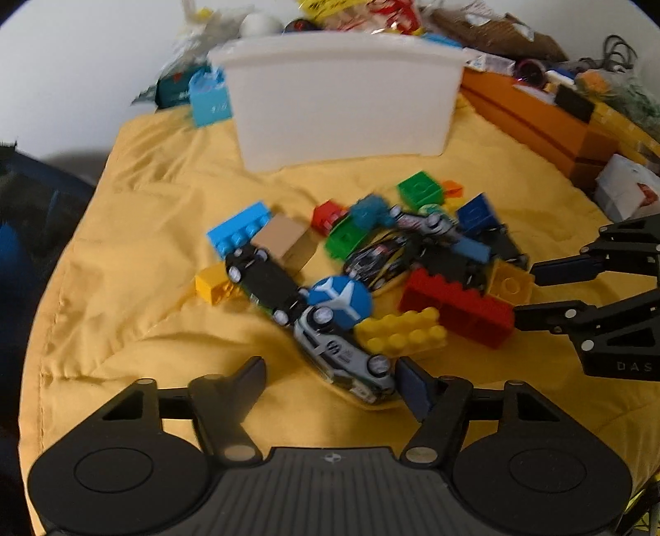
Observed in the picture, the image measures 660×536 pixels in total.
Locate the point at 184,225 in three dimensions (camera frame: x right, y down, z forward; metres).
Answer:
(-0.126, -0.059, 0.243)

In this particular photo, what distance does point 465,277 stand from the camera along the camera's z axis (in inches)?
7.83

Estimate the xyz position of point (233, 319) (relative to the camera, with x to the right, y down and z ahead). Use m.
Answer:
(-0.060, 0.016, 0.185)

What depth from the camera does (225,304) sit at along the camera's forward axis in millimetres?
193

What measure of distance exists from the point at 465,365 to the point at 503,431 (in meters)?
0.12

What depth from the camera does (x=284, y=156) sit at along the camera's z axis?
29.7 centimetres

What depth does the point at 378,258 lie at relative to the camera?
205 mm

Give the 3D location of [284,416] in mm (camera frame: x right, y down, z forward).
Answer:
(-23, 64, 150)

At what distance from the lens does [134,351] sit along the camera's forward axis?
6.52 inches

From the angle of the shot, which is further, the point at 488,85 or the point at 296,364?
the point at 488,85

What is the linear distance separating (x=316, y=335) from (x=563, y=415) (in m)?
0.12

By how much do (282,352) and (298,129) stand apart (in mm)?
223

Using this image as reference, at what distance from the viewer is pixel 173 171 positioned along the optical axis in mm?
318

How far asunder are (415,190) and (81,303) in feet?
1.00

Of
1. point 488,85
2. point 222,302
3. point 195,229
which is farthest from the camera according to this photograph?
point 488,85

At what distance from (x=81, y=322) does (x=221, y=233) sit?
0.13 meters

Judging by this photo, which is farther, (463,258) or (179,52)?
(179,52)

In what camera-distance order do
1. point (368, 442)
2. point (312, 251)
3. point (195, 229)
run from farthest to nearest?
point (195, 229), point (312, 251), point (368, 442)

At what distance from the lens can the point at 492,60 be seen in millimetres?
381

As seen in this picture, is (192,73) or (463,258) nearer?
(463,258)

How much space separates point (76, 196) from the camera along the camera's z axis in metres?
0.53

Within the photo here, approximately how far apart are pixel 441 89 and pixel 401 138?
76 mm

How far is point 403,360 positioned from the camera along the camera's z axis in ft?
0.43
